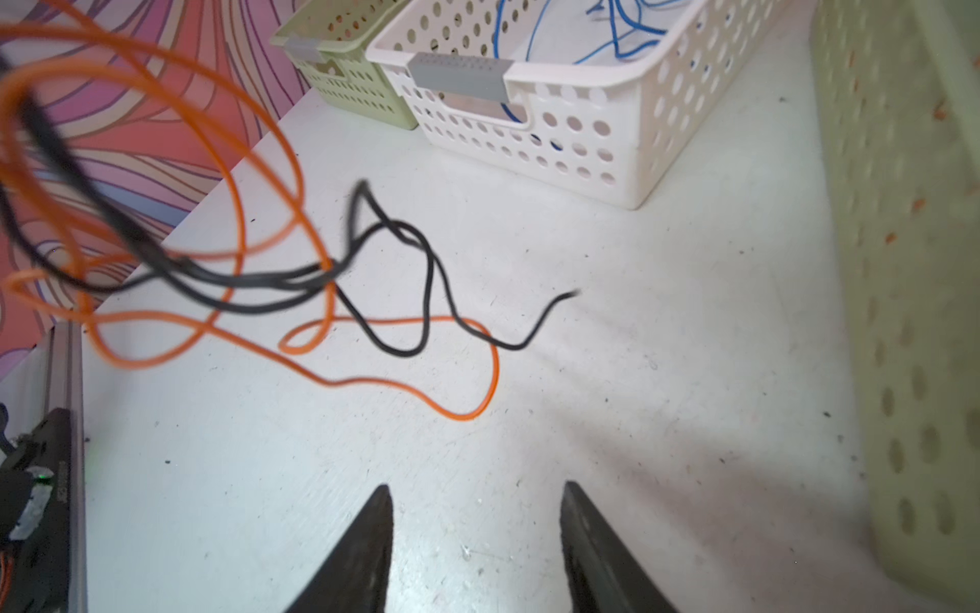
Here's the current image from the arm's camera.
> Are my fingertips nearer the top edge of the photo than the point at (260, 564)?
yes
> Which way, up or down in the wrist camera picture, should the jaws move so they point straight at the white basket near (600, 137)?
up
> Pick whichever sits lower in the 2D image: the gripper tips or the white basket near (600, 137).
the gripper tips
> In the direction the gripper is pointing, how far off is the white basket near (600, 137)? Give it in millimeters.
117
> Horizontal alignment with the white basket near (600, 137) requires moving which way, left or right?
right
